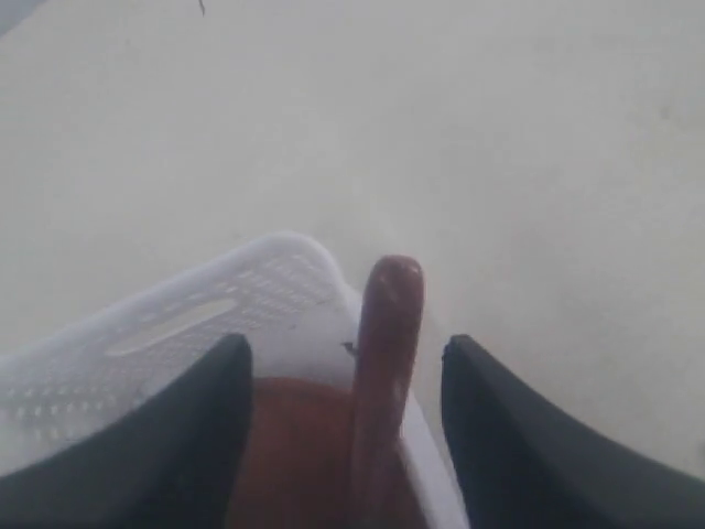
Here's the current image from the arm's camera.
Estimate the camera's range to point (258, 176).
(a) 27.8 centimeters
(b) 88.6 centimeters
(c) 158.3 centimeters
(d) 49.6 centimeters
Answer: (a) 27.8 centimeters
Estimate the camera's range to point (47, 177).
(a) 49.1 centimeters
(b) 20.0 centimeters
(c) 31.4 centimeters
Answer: (c) 31.4 centimeters
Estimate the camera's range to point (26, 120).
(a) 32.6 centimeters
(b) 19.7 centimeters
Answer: (a) 32.6 centimeters
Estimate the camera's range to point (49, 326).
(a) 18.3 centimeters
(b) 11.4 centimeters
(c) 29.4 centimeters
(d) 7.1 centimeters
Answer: (c) 29.4 centimeters
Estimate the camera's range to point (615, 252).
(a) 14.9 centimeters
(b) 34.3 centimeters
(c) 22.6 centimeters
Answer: (c) 22.6 centimeters
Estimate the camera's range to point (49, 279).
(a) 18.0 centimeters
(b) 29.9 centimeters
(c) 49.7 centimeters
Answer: (b) 29.9 centimeters
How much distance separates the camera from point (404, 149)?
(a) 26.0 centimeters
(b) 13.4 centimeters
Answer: (a) 26.0 centimeters
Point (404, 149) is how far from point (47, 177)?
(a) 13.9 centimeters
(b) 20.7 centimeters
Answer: (b) 20.7 centimeters
